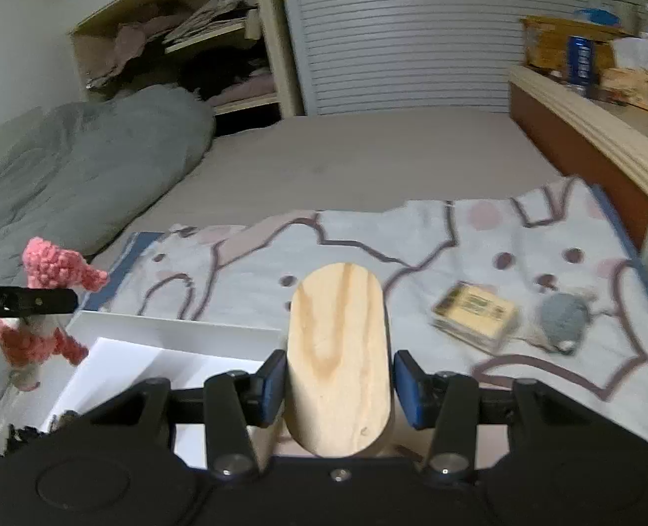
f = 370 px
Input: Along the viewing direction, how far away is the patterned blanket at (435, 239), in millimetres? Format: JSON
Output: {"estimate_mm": 459}
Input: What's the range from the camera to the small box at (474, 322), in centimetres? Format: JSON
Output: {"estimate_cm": 31.3}
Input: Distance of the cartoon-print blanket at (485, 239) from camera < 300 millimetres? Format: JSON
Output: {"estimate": false}
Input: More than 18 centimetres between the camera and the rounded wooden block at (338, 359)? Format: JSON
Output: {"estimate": false}
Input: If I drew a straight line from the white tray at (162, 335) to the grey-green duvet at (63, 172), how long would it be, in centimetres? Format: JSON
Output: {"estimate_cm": 71.7}
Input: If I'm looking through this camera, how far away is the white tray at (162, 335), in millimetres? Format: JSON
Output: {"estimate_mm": 391}
